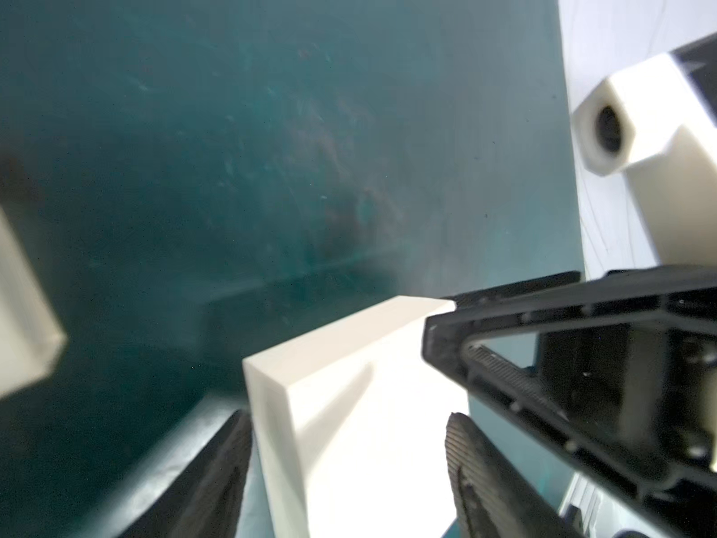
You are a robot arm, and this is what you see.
How far left/right, up/down and in/out from the fingertips is the cream box at (332, 372)?
Left by 0.2 inches, up by 0.7 inches, forward by 0.2 inches
